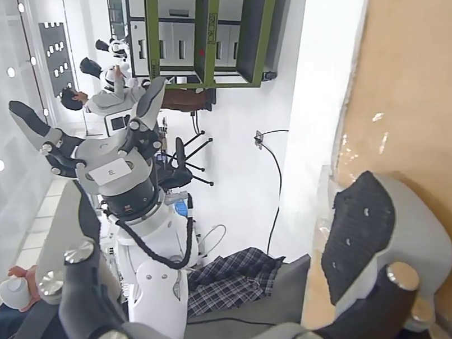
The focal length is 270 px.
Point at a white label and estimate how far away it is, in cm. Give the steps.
Pixel: (116, 169)
Edges: (93, 180), (127, 164)
Size in pixels = √((127 − 93)² + (180 − 164)²) = 38 px
Physical size ≈ 4.0 cm
Depth = focal length × physical size / size in pixels = 270 × 4.0 / 38 = 28.4 cm
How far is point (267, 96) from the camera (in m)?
1.773
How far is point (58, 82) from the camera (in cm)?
559.1
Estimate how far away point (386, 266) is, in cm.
7.2
